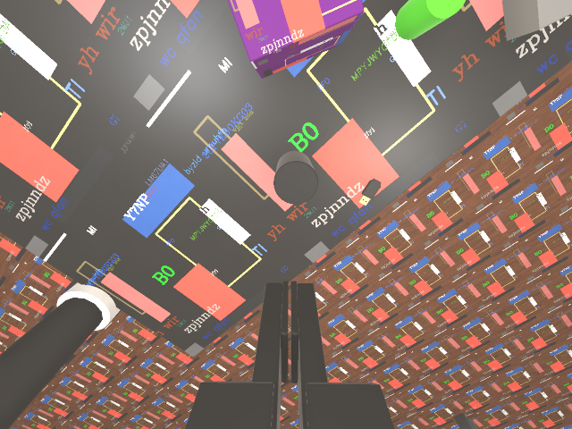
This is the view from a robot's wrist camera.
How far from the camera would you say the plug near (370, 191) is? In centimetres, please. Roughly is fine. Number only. 34
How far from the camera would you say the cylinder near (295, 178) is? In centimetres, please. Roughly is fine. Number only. 26
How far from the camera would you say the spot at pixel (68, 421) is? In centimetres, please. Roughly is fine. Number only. 159
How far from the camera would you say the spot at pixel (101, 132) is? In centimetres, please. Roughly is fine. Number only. 33
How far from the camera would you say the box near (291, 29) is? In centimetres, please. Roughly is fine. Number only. 20
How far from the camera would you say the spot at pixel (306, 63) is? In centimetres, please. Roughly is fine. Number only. 29
